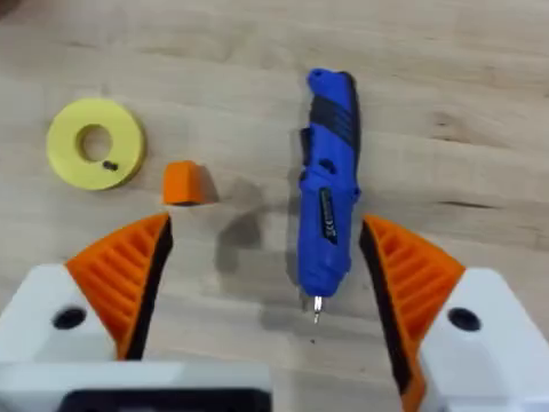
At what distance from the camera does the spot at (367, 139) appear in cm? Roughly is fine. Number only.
41
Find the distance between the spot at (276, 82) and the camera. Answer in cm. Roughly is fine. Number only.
41
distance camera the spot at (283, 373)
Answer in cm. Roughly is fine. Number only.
41
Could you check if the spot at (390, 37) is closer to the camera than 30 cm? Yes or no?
No.
